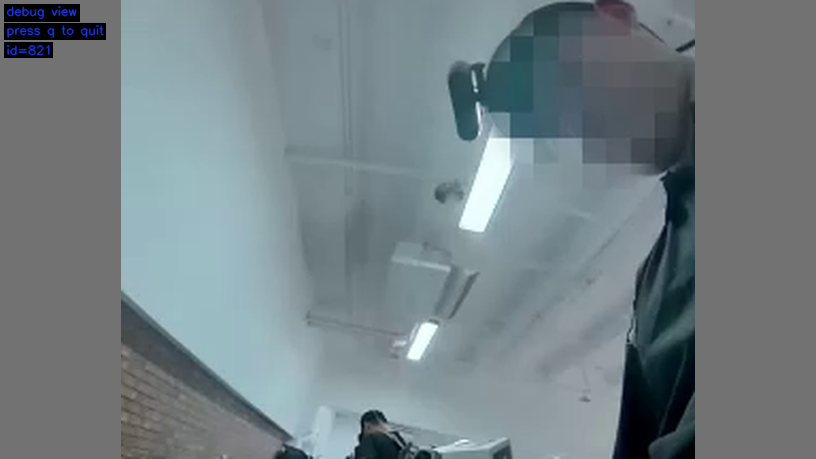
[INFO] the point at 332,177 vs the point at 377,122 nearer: point at 377,122
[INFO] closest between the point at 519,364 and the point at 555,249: point at 555,249
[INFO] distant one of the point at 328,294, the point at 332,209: point at 328,294
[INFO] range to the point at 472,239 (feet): 10.0
